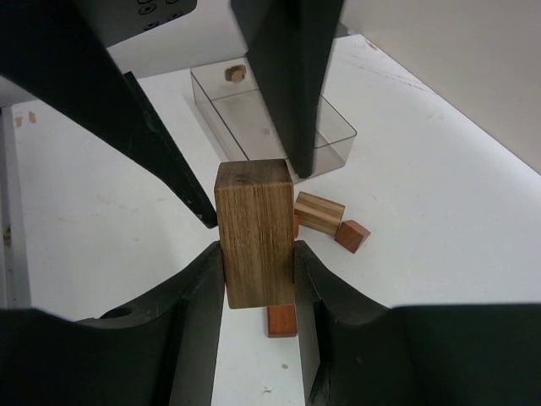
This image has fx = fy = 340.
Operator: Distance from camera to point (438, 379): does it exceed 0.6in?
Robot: yes
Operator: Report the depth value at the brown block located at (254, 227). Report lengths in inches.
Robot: 5.3in
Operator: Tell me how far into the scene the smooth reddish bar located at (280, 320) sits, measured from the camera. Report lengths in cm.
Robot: 33.6cm
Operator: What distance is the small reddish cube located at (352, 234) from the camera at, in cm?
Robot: 38.5cm
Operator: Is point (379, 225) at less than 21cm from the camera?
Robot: no
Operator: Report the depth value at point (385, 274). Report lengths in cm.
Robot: 39.0cm
